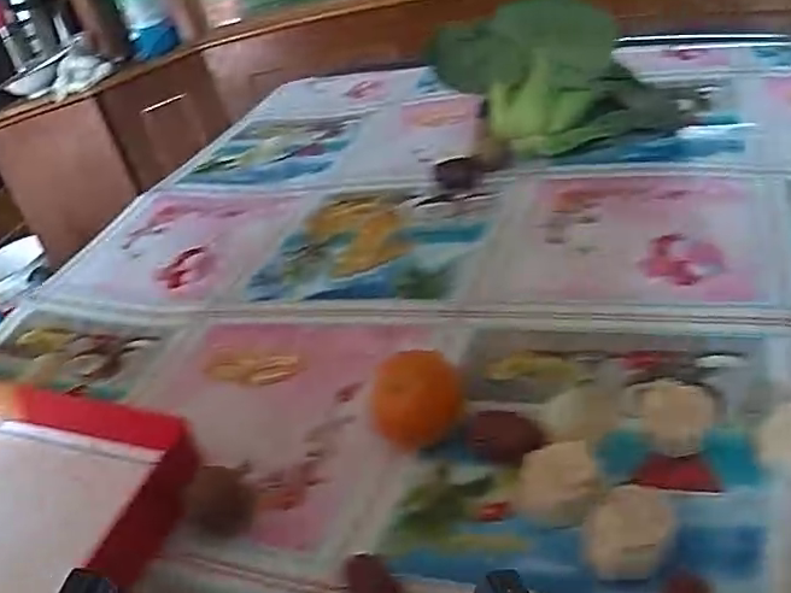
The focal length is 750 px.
Operator: Hey, how wide's the orange at (420, 387)? A rough figure will do. Reply in plain English.
Robot: Side to side, the width of the orange at (420, 387) is about 3 centimeters.
Operator: Report the depth value at the orange at (420, 387). A rough figure will do. Reply in plain English.
Robot: In camera coordinates, the orange at (420, 387) has a depth of 24 centimeters.
Operator: how far away is the dark small fruit at (373, 588) from the camera in this shot
A rough figure will do. Reply in plain English.
Robot: From where the picture was taken, the dark small fruit at (373, 588) is about 20 centimeters away.
